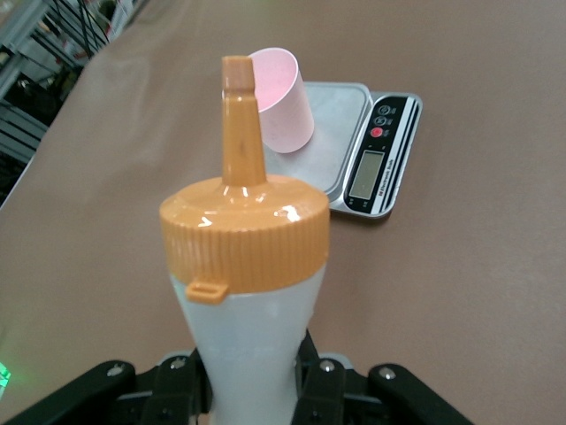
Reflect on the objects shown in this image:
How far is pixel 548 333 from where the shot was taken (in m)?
0.258

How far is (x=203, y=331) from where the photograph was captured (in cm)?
9.9

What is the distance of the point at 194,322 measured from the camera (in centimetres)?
9.9

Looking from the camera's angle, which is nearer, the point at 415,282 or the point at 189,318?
the point at 189,318

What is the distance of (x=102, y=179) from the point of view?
1.774 feet

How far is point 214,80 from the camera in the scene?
0.533 meters

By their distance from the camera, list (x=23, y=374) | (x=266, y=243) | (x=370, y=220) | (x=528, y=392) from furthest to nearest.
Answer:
1. (x=23, y=374)
2. (x=370, y=220)
3. (x=528, y=392)
4. (x=266, y=243)

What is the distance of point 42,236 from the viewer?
541mm

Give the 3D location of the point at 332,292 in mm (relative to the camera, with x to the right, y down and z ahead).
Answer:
(46, 76, 332)

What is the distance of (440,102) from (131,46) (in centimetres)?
60.7

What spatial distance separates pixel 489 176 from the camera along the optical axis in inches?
12.60

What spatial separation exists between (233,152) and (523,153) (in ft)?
1.082

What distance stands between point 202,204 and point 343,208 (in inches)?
10.40

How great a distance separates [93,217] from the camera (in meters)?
0.512

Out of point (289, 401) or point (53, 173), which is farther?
point (53, 173)

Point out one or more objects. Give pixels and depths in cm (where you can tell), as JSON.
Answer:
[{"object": "pink cup", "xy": [280, 98]}, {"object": "small silver kitchen scale", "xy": [375, 168], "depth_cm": 34.5}, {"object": "sauce bottle", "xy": [245, 265], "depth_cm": 8.4}]

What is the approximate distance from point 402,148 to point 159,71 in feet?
1.530

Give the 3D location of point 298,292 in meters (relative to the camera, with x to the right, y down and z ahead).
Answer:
(0.004, 0.021, 0.094)
